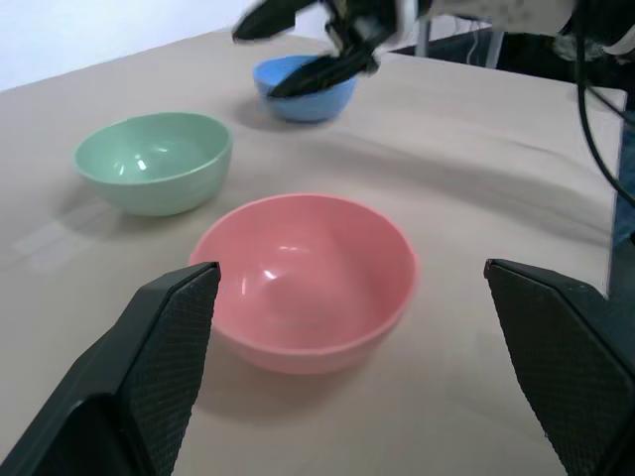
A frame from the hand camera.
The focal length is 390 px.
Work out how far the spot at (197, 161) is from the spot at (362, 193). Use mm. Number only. 167
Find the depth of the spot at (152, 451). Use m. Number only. 0.063
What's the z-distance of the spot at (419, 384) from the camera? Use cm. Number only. 22.1
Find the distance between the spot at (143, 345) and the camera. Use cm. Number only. 6.2
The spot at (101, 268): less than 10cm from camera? no
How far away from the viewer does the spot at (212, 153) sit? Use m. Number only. 0.380
